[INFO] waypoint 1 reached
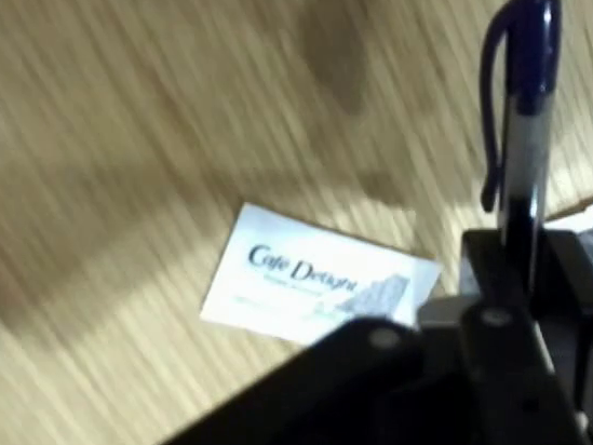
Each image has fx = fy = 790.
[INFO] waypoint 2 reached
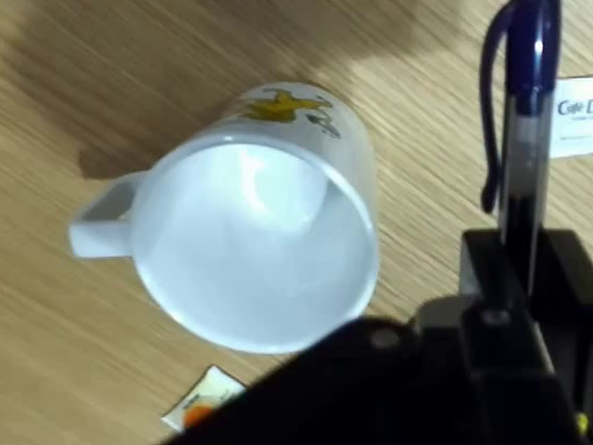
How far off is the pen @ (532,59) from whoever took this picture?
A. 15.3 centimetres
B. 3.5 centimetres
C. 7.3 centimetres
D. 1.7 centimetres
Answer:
A
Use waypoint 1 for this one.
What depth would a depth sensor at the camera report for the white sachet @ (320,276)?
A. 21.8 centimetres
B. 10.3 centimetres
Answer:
A
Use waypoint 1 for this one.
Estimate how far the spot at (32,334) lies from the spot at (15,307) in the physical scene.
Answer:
0.9 centimetres
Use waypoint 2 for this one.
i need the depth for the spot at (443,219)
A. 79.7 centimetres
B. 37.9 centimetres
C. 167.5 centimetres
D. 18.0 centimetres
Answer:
B
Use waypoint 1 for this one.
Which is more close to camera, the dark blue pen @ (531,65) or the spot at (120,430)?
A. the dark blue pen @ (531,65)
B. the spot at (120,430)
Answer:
A
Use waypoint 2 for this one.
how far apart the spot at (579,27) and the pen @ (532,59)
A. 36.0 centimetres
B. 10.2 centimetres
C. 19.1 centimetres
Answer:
C
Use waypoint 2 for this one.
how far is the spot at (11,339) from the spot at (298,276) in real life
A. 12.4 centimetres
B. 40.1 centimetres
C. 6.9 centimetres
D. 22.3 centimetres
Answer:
D
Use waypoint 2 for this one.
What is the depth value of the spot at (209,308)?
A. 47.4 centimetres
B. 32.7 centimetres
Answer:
B
